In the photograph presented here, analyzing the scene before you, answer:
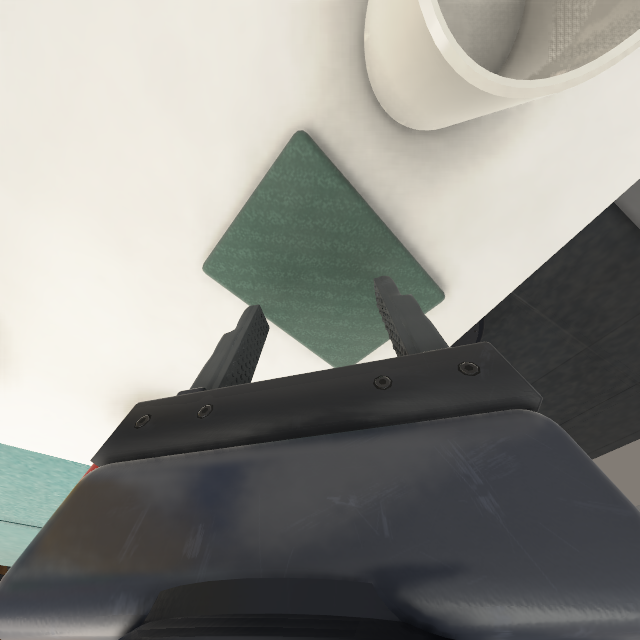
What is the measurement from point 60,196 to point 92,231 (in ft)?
0.084

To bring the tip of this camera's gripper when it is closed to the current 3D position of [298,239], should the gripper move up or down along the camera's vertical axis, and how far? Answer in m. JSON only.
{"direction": "up", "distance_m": 0.046}

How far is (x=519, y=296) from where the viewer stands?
41.50 inches

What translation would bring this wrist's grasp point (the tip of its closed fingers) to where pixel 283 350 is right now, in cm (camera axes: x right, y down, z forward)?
(-3.5, 4.1, 7.9)

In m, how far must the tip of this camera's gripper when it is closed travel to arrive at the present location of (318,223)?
0.055

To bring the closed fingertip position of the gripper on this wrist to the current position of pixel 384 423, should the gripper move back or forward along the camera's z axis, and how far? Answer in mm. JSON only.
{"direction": "back", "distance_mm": 104}

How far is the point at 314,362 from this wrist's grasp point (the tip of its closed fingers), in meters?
0.102

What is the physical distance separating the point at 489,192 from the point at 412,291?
0.081 meters

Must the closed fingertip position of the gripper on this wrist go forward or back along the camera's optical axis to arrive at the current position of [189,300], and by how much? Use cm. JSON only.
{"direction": "forward", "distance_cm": 5.1}

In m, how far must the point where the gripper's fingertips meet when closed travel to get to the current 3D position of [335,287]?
0.035

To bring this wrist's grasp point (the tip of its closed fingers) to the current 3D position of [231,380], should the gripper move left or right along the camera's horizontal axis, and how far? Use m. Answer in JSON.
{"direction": "left", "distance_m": 0.038}

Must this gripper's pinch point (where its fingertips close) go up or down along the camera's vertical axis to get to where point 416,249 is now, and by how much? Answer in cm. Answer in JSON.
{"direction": "up", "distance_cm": 4.4}

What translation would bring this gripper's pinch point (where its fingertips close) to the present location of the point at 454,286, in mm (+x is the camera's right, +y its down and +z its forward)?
(113, -18, 40)

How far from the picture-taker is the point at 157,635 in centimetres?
2.9

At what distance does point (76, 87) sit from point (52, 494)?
1212mm

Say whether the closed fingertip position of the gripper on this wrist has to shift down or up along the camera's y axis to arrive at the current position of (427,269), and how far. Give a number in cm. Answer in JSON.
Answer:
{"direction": "up", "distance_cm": 3.0}

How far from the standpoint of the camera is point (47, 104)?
0.455ft

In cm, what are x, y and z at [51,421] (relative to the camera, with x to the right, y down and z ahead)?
(-34.4, 13.0, 30.2)

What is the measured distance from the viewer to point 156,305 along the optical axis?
20.9cm

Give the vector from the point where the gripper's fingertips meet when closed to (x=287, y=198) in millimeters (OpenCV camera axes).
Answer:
(-20, -68, -3)
